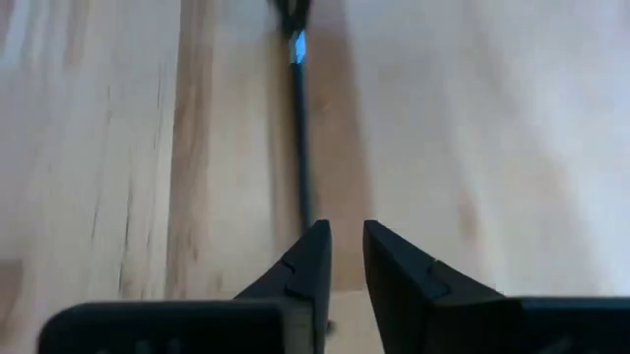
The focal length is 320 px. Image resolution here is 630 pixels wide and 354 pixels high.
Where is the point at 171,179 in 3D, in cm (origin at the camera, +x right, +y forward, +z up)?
(-6.4, 13.8, -0.1)

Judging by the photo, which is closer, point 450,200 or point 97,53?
point 450,200

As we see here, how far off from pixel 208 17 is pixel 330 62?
6.9cm

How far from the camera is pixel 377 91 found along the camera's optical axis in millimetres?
151

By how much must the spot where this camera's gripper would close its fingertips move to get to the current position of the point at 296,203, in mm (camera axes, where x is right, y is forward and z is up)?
(-21, 26, 8)

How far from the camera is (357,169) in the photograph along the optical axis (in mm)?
140

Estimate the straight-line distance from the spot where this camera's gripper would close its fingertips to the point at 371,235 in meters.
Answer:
0.02

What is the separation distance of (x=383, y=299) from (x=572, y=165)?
0.12 metres

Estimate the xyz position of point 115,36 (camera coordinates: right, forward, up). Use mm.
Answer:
(-104, 161, 72)

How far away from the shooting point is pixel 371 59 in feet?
0.52

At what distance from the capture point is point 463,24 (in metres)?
0.16

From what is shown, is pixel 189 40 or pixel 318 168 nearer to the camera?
pixel 318 168

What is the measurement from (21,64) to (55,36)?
0.02 meters

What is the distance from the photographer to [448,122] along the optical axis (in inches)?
5.76

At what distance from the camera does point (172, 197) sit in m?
0.14

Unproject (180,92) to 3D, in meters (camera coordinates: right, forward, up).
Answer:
(-0.066, 0.151, 0.040)

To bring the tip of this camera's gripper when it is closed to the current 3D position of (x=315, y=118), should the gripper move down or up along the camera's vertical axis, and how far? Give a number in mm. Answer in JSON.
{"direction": "up", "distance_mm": 46}

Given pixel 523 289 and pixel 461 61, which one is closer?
pixel 523 289

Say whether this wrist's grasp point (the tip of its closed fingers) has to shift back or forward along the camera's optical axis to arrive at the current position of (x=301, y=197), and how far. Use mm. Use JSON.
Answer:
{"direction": "forward", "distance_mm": 26}

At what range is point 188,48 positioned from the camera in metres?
0.16

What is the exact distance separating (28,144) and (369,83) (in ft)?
0.52

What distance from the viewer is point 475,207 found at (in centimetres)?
13.4

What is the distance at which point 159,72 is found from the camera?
0.15m

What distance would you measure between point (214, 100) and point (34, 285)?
0.340 ft
